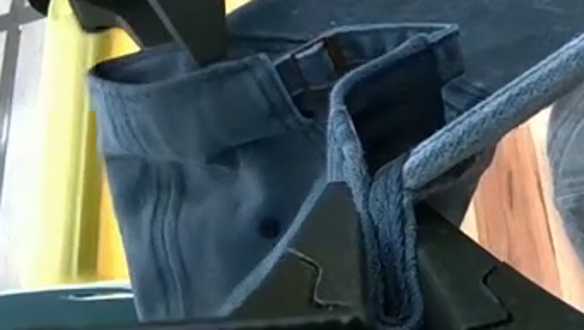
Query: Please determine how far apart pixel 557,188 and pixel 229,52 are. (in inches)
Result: 9.0 inches
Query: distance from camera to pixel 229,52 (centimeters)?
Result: 19.0 centimeters
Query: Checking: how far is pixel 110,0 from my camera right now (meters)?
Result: 0.248 meters
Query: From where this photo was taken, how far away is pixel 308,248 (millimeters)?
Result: 79 millimeters
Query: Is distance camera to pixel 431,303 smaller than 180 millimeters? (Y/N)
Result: Y
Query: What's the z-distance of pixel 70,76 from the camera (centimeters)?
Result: 50.4 centimeters
